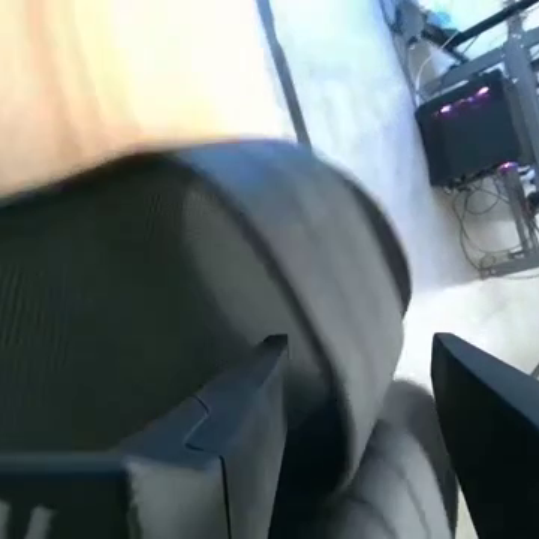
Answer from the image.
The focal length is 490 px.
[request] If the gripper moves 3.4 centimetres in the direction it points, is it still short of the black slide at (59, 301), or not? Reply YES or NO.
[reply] NO
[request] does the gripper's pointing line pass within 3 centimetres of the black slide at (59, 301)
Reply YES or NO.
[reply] NO
